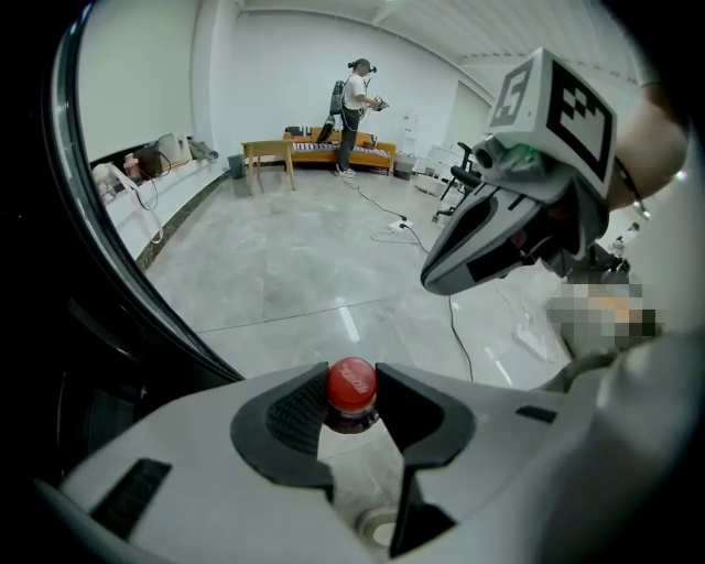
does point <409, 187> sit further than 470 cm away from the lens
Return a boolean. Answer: false
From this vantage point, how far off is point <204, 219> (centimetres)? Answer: 95.6
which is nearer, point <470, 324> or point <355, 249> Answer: point <470, 324>
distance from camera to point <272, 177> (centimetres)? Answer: 182.7
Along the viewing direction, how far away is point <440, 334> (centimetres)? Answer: 57.2
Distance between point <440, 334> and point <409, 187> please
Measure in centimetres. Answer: 240.6
